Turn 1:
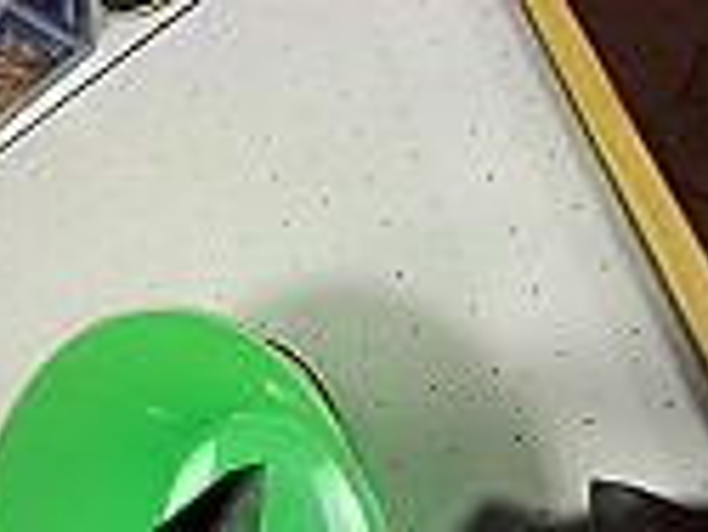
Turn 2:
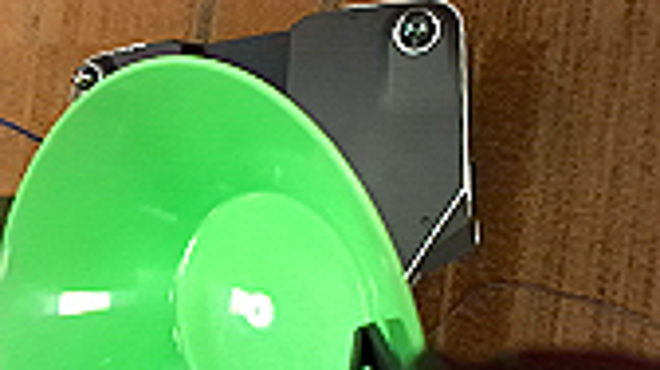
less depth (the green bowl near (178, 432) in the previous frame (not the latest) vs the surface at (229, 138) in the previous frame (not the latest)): The green bowl near (178, 432) in the previous frame (not the latest).
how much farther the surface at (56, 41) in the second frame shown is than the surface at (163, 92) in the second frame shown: 87.6 cm.
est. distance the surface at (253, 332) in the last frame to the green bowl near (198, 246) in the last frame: 5.4 cm.
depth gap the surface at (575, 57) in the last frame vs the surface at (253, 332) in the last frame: 45.2 cm.
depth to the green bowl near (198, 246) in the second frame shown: 18.9 cm.
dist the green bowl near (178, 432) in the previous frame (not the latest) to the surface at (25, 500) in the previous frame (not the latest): 6.5 cm.
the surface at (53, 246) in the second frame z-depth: 17.2 cm.
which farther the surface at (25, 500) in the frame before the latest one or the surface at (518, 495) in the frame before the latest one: The surface at (25, 500) in the frame before the latest one.
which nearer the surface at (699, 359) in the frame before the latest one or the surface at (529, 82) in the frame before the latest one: The surface at (699, 359) in the frame before the latest one.
